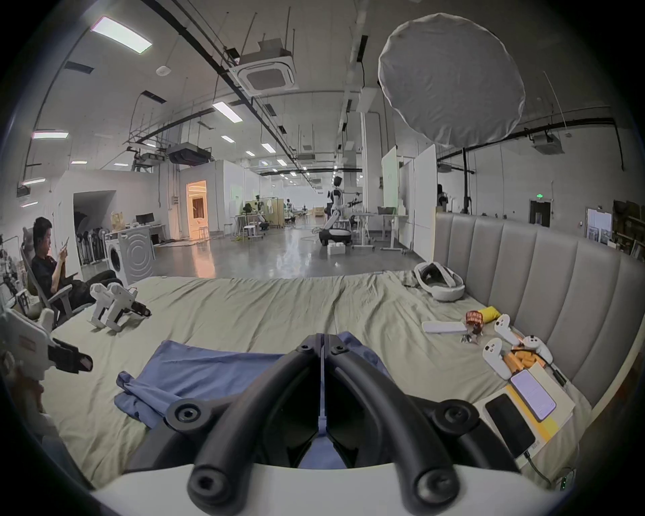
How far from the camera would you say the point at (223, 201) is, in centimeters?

606.9 cm

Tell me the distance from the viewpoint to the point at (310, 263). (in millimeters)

3071 mm

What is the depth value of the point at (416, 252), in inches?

121.7 in

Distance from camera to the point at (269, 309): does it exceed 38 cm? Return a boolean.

true

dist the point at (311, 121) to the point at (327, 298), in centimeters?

723.9 cm

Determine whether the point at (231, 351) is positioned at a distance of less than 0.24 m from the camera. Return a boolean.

false

